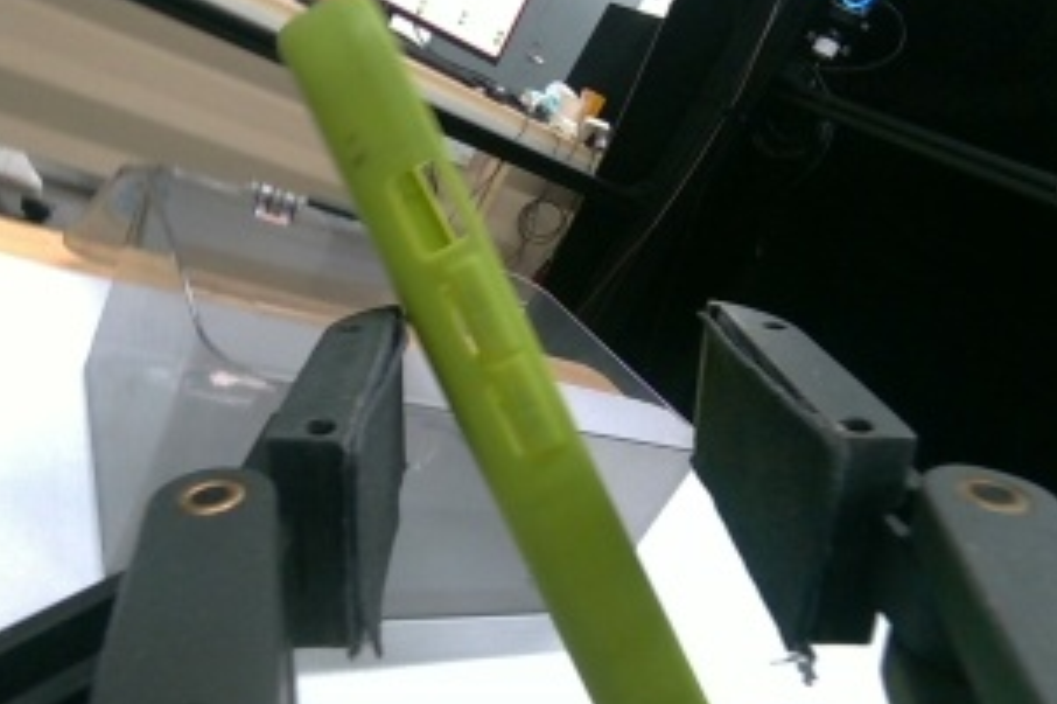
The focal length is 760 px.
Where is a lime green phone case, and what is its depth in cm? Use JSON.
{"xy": [376, 120], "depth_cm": 9.7}
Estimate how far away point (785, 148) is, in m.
1.502
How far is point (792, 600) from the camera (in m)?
0.080
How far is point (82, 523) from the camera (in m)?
0.261
